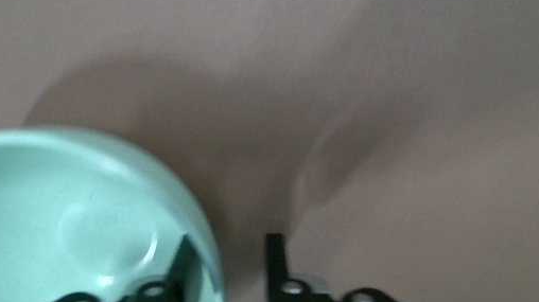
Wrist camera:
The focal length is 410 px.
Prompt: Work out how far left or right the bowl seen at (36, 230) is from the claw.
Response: Left: 4 in

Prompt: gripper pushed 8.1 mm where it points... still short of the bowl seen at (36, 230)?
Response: Yes

